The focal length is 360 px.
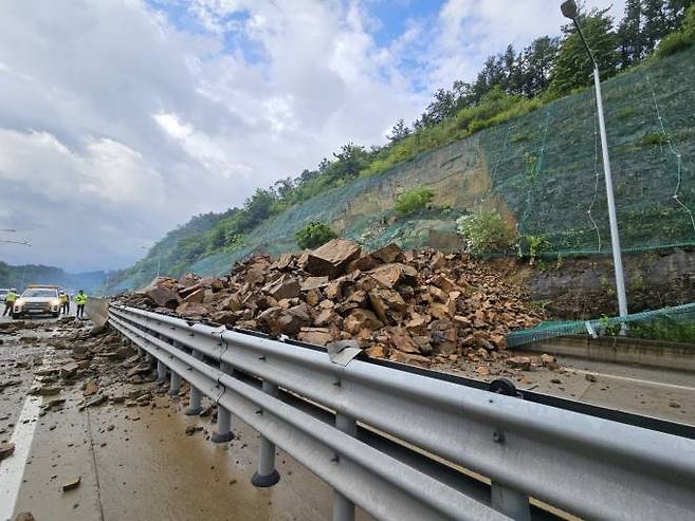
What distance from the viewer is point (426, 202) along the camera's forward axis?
18.9m

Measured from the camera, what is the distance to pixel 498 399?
41.1 inches

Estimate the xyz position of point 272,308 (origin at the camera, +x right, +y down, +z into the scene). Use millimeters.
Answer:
(-1329, 840, 6345)

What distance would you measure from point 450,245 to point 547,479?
40.9 feet

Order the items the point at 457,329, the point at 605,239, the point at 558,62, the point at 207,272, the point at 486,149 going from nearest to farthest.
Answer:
1. the point at 457,329
2. the point at 605,239
3. the point at 486,149
4. the point at 207,272
5. the point at 558,62

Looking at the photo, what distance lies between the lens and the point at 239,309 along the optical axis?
22.1 ft

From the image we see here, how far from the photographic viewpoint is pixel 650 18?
41777 millimetres

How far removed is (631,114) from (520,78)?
40.6 m

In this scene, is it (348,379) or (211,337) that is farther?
(211,337)

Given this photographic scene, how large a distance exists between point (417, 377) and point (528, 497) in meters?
0.46

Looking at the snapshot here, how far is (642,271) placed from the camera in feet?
28.8

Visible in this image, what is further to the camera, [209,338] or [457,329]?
[457,329]

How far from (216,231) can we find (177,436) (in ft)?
256

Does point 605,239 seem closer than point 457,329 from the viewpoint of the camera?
No

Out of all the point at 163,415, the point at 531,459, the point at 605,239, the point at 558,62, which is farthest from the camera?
the point at 558,62

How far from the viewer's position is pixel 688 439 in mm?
741

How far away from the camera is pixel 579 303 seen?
29.8 ft

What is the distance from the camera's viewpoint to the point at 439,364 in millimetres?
6273

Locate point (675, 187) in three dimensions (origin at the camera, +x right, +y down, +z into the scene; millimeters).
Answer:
(9151, -2040, 10048)

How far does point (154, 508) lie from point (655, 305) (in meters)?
10.2

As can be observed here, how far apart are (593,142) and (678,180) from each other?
18.4 ft

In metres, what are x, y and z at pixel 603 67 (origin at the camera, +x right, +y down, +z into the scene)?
(23.92, -18.10, 33.63)

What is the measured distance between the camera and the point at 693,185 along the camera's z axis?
32.0 feet
